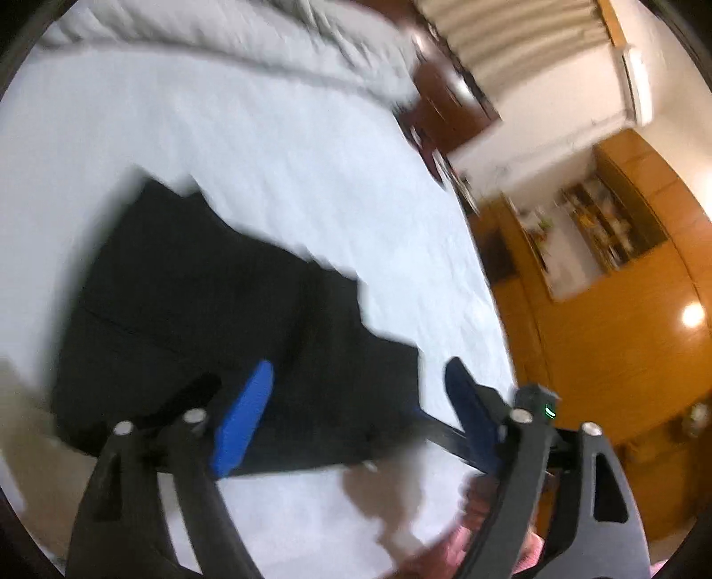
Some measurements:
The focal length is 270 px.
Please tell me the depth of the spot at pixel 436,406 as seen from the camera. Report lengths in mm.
roughly 407 millimetres
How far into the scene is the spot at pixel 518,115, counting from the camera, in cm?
roughly 158.6 centimetres
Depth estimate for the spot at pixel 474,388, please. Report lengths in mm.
roughly 89 millimetres
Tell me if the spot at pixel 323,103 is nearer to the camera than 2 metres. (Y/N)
Y
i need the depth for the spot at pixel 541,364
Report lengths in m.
roughly 1.506 metres
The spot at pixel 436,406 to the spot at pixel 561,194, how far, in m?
roughly 3.075 metres
